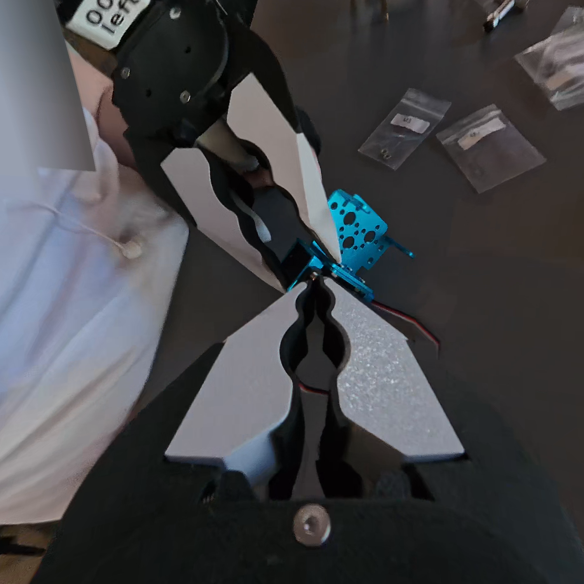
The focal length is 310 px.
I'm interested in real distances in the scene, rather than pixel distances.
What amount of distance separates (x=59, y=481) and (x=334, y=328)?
0.246 metres

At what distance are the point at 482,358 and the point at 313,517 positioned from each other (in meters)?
0.146

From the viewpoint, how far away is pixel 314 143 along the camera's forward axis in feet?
0.611

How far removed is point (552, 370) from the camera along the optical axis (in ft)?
0.467

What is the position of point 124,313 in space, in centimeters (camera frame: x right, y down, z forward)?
(-11.6, 1.6, 23.2)

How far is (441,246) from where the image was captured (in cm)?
19.2

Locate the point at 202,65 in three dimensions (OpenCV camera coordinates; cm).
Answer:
(-4.3, -11.3, 16.8)

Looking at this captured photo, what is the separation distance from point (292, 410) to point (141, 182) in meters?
0.273

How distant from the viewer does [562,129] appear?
0.615 feet

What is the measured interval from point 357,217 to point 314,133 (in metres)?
0.057

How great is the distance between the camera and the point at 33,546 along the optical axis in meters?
1.467

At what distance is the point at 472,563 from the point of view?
42 mm

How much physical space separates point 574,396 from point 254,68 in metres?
0.222

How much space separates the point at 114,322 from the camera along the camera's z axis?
227 mm

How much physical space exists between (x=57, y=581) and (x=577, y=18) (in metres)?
0.366

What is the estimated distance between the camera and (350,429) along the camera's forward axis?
0.220 feet

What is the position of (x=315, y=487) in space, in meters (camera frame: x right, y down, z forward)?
(0.014, 0.109, 0.168)

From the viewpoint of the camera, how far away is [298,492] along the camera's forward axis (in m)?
0.171
